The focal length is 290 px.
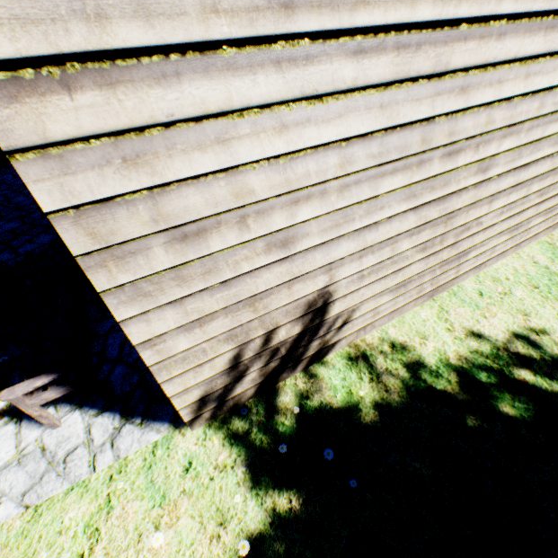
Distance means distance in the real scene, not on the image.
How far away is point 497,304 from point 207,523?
13.1ft

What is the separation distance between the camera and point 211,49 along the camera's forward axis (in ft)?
3.65

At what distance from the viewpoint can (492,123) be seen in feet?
7.39

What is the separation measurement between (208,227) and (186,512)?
7.49 ft

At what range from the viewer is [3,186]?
7223mm

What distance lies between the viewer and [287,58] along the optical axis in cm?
126

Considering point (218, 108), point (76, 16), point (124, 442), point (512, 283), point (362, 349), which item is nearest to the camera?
point (76, 16)

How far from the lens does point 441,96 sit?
1.83 meters

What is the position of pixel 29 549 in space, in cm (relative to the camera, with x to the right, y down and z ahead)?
(-188, 204, 217)

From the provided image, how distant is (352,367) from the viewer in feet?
10.3

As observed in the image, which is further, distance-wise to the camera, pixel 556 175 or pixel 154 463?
pixel 556 175

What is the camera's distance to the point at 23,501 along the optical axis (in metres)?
2.39

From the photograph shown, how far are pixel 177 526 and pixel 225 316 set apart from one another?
1.71 meters

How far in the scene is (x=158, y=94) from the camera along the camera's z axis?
1.11 meters

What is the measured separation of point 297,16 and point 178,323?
1.68m

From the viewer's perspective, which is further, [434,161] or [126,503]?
[126,503]

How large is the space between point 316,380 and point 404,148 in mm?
2295

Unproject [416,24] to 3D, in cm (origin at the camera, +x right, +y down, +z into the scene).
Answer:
(70, -129, 146)

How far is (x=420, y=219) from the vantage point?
2.54 m

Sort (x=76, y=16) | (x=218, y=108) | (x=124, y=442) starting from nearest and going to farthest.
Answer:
1. (x=76, y=16)
2. (x=218, y=108)
3. (x=124, y=442)

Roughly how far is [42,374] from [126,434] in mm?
916

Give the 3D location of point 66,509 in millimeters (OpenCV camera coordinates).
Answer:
(-1720, 1873, 2337)
